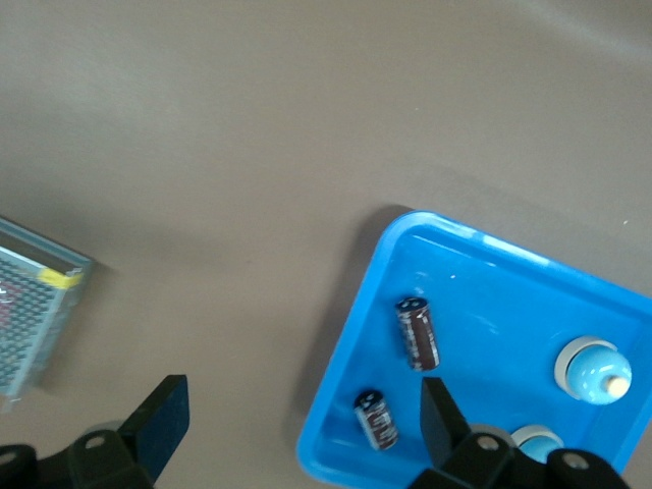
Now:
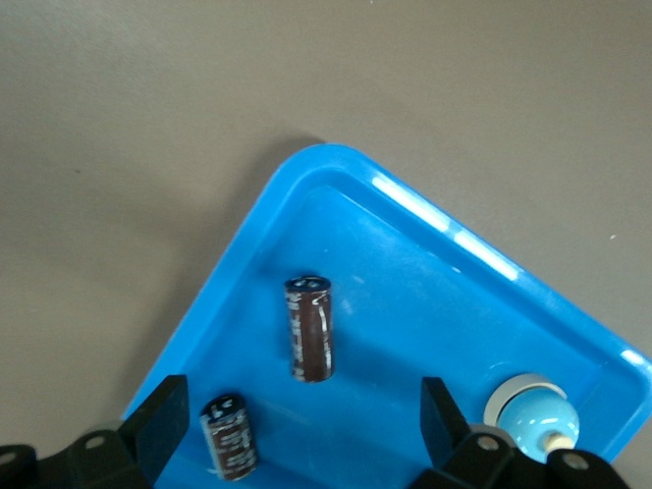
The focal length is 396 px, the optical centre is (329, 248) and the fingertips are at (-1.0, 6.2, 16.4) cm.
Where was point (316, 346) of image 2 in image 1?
[426, 345]
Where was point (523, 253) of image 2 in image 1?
[557, 249]
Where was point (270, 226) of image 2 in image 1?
[382, 275]
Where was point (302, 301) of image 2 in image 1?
[411, 316]
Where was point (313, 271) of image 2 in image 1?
[411, 293]
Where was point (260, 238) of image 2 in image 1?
[379, 282]
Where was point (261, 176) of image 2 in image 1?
[368, 240]
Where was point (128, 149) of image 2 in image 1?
[276, 238]
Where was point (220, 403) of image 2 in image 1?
[365, 397]
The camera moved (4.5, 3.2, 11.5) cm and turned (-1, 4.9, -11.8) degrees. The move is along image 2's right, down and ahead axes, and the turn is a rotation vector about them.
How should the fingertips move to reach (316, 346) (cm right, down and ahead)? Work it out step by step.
In image 1: (426, 345)
Lens distortion: small
Corrected for the turn = (426, 345) rotated by (1, -4.9, 11.8) degrees = (370, 350)
Parallax in x = 370 − 316 = 54 px
Pixels from centre = 370 − 329 = 41 px
Depth = (focal length × move right − pixels from centre × move ahead) ÷ parallax = (396 × 4.5 − 41 × 11.5) ÷ 54 = (1782 − 471.5) ÷ 54 = 1310.5 ÷ 54 = 24.3 cm
Right of the camera = (x − centre x) × depth ÷ focal length = (316 − 329) × 24.3 ÷ 396 = -0.8 cm
Down from the camera = (y − centre y) × depth ÷ focal length = (346 − 248) × 24.3 ÷ 396 = 6.0 cm
From the fingertips = (right, down, depth) − fingertips = (-0.8, 6.0, 24.3) − (-1.0, 6.2, 16.4) = (0.2, -0.2, 7.9) cm
Would closing now pinch that exact spot? no
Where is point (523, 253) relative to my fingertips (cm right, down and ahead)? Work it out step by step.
In image 1: (557, 249)
Lens distortion: small
Corrected for the turn = (557, 249) rotated by (1, -4.9, 11.8) degrees = (510, 283)
Parallax in y = 283 − 253 = 30 px
Pixels from centre = 283 − 248 = 35 px
Depth = (focal length × move down − pixels from centre × move ahead) ÷ parallax = (396 × 3.2 − 35 × 11.5) ÷ 30 = (1267.2 − 402.5) ÷ 30 = 864.7 ÷ 30 = 28.8 cm
Right of the camera ≈ 14.3 cm
Down from the camera ≈ 0.3 cm
From the fingertips = (right, down, depth) − fingertips = (14.3, 0.3, 28.8) − (-1.0, 6.2, 16.4) = (15.3, -5.9, 12.4) cm
Would closing now pinch that exact spot? no
